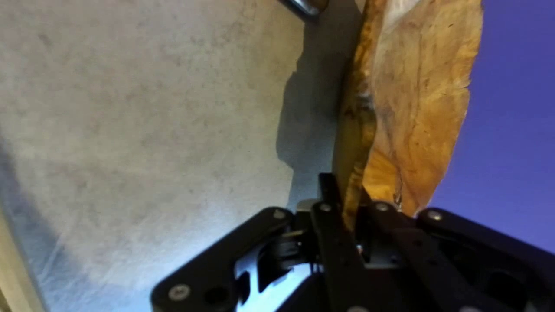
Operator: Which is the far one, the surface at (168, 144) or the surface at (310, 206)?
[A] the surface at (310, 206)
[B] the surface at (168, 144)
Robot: [A] the surface at (310, 206)
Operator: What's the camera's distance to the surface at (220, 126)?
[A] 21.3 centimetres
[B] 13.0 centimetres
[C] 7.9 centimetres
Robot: [B] 13.0 centimetres
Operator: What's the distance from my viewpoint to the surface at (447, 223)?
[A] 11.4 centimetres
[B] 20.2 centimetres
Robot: [A] 11.4 centimetres
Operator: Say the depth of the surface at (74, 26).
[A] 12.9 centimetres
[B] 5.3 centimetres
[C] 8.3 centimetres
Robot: [C] 8.3 centimetres
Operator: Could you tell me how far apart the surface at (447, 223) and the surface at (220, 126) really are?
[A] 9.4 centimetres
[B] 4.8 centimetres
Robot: [A] 9.4 centimetres
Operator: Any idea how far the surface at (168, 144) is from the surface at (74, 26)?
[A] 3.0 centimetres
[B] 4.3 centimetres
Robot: [B] 4.3 centimetres
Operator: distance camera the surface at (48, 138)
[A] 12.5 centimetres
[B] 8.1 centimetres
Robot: [B] 8.1 centimetres
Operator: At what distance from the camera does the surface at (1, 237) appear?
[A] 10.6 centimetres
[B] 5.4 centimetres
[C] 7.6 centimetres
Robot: [C] 7.6 centimetres
